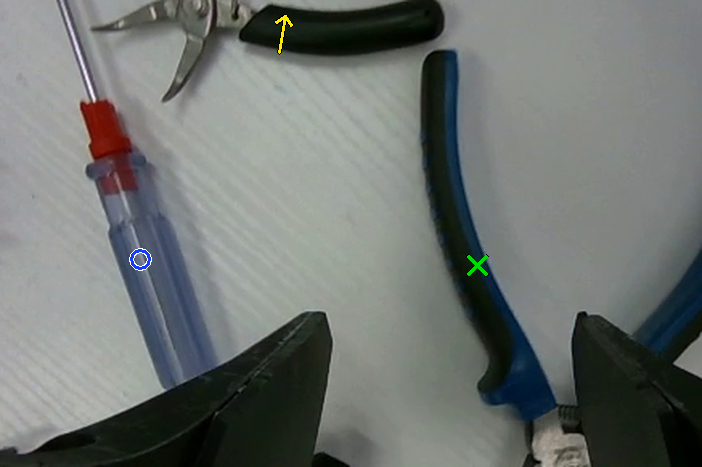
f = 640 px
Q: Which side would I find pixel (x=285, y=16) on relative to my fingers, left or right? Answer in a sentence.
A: Relative to the end effector, pixel (x=285, y=16) falls on the left.
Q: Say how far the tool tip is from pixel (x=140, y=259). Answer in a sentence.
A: The gap between the jaw tips and pixel (x=140, y=259) is about 9.0 centimeters.
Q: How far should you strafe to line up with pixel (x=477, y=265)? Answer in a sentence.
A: I need to move sideways to line up with pixel (x=477, y=265), and the move is 0.9 centimeters right.
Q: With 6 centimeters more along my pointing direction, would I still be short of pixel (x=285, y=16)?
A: Yes.
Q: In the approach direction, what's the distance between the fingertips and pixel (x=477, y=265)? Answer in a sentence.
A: Measured along the approach axis, the fingertips are short of pixel (x=477, y=265) by 3.5 centimeters.
